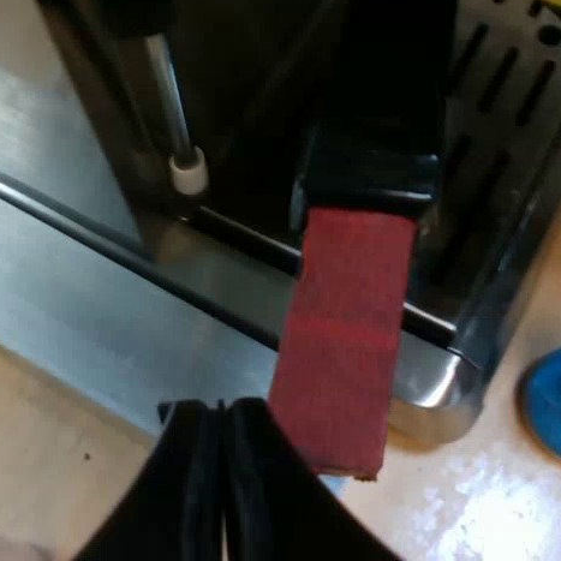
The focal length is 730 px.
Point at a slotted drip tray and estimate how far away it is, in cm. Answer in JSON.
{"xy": [508, 115], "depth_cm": 29.2}
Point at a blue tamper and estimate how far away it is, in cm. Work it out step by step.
Position in the image: (554, 400)
Edge pixels: (548, 353), (548, 449)
Apparent size = 449 − 353 = 96 px
Actual size ≈ 3.9 cm
Distance = focal length × actual size ÷ apparent size = 730 × 3.9 ÷ 96 = 29.7 cm
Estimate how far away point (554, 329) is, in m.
0.32
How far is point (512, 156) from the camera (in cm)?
28.5
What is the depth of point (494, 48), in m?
0.30
